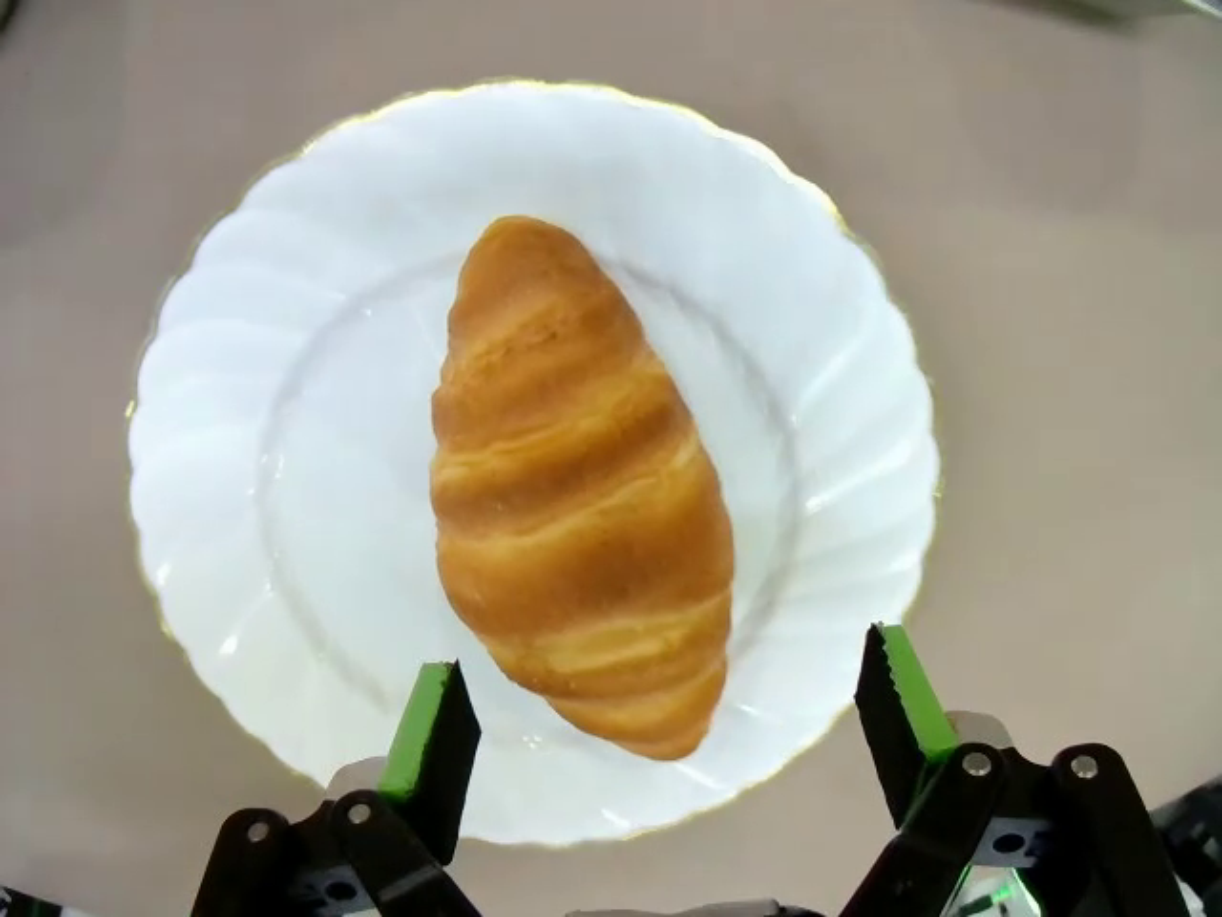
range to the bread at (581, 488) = 0.137 m
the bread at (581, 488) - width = 0.064 m
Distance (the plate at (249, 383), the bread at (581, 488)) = 0.089 m
